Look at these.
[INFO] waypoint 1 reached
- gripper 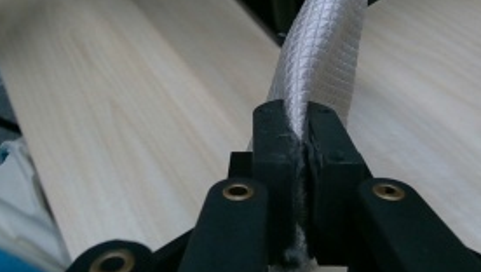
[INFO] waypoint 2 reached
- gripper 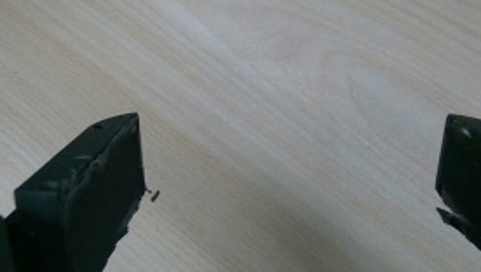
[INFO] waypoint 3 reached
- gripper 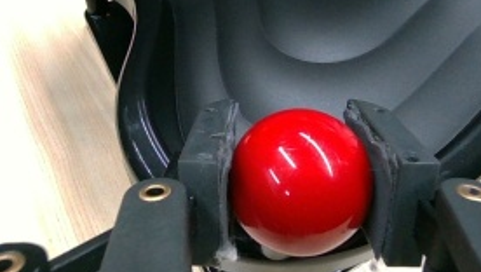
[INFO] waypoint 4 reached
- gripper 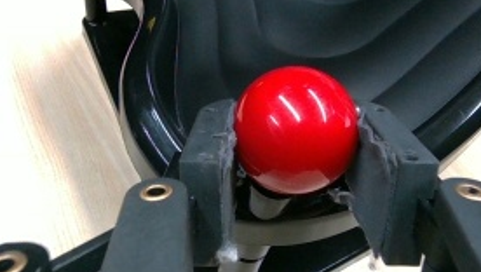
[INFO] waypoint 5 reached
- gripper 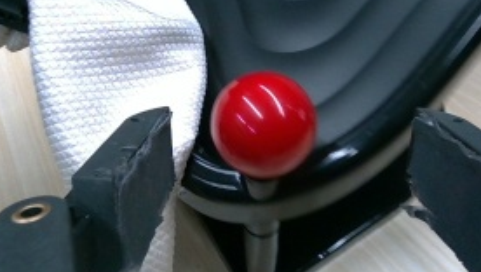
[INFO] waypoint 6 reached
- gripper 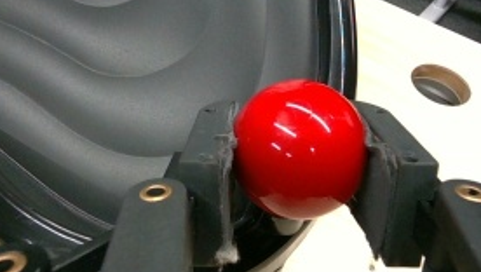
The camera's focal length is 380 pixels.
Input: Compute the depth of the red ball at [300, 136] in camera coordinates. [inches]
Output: 3.3
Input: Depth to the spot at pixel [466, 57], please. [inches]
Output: 13.0
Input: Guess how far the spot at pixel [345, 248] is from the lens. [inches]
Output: 8.6
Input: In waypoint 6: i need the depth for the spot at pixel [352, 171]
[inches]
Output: 3.4
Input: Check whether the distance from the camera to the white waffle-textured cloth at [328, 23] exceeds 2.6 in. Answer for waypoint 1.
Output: Yep
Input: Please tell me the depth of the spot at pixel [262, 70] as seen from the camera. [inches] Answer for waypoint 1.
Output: 11.0
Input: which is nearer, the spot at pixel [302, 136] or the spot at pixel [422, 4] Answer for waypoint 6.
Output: spot at pixel [302, 136]
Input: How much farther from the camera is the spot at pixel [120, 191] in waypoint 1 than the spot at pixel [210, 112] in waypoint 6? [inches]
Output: 5.9
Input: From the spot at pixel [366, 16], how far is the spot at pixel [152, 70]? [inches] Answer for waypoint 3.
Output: 3.2
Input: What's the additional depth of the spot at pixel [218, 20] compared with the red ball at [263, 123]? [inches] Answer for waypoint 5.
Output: 3.4
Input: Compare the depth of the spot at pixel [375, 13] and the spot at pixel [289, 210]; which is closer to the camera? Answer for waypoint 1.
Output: spot at pixel [289, 210]
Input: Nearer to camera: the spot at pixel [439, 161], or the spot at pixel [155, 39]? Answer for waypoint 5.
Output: spot at pixel [439, 161]
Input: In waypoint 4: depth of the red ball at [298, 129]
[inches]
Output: 3.3
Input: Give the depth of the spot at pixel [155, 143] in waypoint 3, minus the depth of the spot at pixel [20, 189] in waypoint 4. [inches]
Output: -4.8
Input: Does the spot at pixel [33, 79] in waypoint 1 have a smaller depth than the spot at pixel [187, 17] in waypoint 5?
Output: Nope
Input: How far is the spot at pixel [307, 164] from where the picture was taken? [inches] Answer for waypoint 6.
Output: 3.3
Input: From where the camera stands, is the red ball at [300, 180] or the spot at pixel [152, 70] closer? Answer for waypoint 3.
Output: red ball at [300, 180]
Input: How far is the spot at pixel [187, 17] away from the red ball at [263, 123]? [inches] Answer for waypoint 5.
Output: 3.6
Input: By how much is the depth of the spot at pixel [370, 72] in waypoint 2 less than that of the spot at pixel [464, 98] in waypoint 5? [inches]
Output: 5.4
